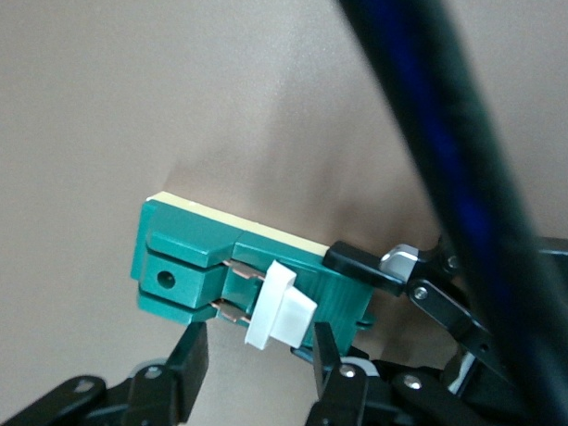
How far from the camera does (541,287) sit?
0.525 ft

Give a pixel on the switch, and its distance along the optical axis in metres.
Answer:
(192,269), 0.153 metres

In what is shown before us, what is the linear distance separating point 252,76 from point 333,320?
0.122 meters

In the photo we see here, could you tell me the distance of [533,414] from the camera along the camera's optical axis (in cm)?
15.9

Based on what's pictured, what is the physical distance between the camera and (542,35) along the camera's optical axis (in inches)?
5.86

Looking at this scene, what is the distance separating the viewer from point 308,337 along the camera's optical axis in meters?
0.170

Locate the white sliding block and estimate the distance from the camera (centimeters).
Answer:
(278, 305), 15.4 centimeters

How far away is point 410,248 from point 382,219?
2.6cm

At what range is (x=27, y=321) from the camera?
240 millimetres

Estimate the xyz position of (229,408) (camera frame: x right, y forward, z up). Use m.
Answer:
(-0.036, 0.232, -0.128)

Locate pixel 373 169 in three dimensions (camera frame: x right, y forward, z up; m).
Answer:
(0.044, 0.175, 0.021)

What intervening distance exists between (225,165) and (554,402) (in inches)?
7.37

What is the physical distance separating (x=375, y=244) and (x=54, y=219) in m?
0.188

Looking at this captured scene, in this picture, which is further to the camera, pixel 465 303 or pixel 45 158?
pixel 45 158

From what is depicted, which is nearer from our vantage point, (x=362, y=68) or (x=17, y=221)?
(x=362, y=68)

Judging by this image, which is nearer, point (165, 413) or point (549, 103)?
point (165, 413)

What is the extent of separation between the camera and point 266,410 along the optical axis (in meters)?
0.227

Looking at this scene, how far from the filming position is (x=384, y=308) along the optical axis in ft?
0.638

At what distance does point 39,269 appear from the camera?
226 millimetres
